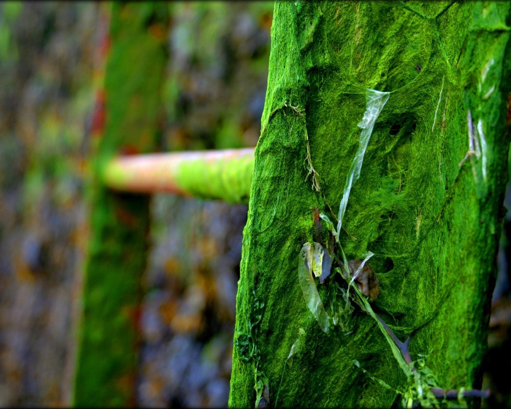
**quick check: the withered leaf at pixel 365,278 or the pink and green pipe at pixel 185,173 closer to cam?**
It looks like the withered leaf is nearer.

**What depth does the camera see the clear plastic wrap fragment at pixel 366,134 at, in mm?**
Approximately 255 millimetres.

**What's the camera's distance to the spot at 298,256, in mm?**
It's about 257 millimetres away.

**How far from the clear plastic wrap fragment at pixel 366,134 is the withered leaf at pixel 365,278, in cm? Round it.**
About 6 centimetres, straight-line.

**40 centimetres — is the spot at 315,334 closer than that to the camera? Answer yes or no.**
Yes.

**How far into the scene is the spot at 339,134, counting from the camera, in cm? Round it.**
The spot at 339,134 sits about 26 centimetres away.

